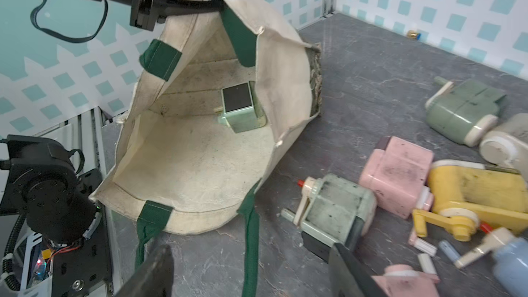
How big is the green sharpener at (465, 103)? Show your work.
Actual span ≈ 9.8 cm
Edge pixels: (450, 139), (475, 80)
Span in pixels = √((475 - 450)² + (139 - 80)²) = 64 px
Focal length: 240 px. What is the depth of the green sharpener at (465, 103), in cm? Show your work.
Distance = focal length × actual span / span in pixels = 240 × 9.8 / 64 = 36.8 cm
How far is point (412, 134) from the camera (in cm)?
40.1
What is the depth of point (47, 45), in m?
0.495
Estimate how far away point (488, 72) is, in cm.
46.7
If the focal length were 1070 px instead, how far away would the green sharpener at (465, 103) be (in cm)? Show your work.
Distance = focal length × actual span / span in pixels = 1070 × 9.8 / 64 = 163.8 cm
